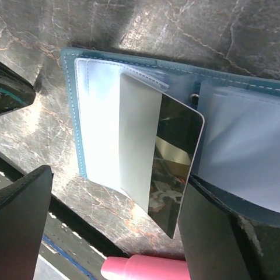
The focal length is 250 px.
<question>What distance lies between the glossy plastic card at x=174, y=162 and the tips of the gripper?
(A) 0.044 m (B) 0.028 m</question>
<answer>A</answer>
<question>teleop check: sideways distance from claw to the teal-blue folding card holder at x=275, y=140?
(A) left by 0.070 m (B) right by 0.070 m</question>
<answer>B</answer>
